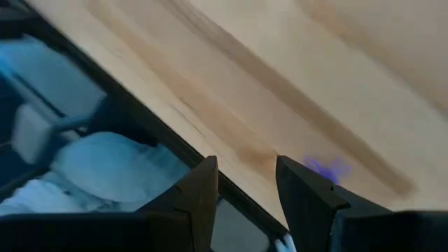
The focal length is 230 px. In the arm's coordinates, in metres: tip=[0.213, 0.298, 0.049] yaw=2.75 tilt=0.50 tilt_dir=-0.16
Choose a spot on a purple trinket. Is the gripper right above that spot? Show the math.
Purple trinket: at (328, 168)
Spot straight below the gripper: (282, 121)
Gap right in the image ≈ 0.034 m
Gap up in the image ≈ -0.027 m
Image right, in the arm's axes = (cos(yaw), sin(yaw)) = (cos(2.75), sin(2.75)) = (-0.924, 0.382)
Image up, in the arm's axes = (-sin(yaw), cos(yaw)) = (-0.382, -0.924)
Move = gap right · image right + gap up · image up = 0.034 · (-0.924, 0.382) + (-0.027) · (-0.382, -0.924) = (-0.021, 0.038) m
New position = tip + move = (0.213, 0.298) + (-0.021, 0.038) = (0.192, 0.336) m
Distance to move = √((-0.021)² + 0.038²) = 0.043 m
Lined up (within 0.02 m)? 0.043 ≥ 0.02, so no
